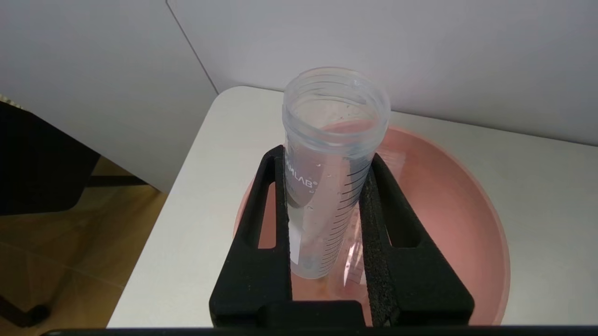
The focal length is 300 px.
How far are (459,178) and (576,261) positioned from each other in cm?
12.8

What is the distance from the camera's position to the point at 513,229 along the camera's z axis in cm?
23.0

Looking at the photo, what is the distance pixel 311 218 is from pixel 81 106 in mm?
512

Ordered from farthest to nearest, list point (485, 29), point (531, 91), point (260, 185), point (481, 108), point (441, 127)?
1. point (441, 127)
2. point (481, 108)
3. point (531, 91)
4. point (485, 29)
5. point (260, 185)

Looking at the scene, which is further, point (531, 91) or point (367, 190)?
point (531, 91)

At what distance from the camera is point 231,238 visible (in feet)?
0.852

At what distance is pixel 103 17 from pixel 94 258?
100.4cm

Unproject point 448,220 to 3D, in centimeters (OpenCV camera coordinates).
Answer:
(9.8, 3.6, 19.3)

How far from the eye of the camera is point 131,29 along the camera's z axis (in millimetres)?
279

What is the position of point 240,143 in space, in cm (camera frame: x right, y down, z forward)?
(-5.4, -2.2, 29.5)

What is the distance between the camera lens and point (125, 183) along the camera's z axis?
97.0 cm

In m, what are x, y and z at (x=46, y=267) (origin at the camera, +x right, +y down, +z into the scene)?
(-0.859, 0.349, 1.026)

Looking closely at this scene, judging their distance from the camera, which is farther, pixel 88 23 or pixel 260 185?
pixel 88 23

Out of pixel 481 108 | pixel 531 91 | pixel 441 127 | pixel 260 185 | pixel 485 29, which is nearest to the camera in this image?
pixel 260 185

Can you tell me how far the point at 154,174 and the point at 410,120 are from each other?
688 mm

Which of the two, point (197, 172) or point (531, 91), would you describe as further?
point (197, 172)

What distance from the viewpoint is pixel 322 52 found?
244 mm

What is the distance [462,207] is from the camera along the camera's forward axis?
18.1 cm

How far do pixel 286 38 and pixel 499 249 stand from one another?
20.4cm

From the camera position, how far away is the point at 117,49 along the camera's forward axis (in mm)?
313

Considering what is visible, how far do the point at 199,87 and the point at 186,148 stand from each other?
8.76 inches

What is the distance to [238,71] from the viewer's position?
0.985 ft

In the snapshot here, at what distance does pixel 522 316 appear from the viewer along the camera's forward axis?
208mm
